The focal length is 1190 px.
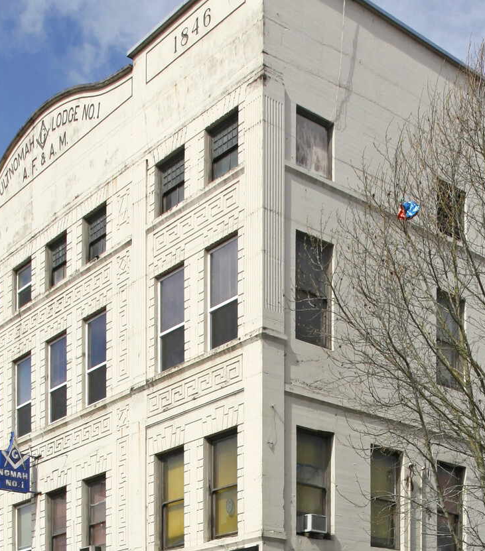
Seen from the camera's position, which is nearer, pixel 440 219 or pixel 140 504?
pixel 440 219

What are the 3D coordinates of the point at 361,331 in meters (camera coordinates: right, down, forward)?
(2.04, 0.97, 20.30)

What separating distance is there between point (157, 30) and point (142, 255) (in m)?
5.12

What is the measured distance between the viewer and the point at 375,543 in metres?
23.9

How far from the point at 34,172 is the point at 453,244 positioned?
16.7 m

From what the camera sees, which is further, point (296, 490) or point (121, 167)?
point (121, 167)

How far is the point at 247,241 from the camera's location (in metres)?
23.5

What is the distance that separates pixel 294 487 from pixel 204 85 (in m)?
8.85

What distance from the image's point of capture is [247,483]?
22.4 m

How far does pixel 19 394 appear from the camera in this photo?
1305 inches

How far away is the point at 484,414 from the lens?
2245 centimetres

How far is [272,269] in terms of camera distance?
23.1 m

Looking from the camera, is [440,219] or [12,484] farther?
[12,484]

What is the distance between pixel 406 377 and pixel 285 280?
4.20 meters

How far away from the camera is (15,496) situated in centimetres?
3191

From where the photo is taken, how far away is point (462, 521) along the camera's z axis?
24798mm

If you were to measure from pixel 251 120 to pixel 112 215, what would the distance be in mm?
6142

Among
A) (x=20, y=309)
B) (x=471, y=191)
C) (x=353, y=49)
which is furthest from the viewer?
(x=20, y=309)

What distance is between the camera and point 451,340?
21.9 m

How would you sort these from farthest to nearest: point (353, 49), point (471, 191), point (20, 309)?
point (20, 309)
point (353, 49)
point (471, 191)

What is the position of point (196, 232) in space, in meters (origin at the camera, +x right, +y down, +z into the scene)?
(-0.95, -0.90, 25.26)

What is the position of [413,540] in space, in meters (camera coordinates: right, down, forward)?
(3.54, 5.51, 24.30)

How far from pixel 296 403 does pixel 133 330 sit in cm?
556
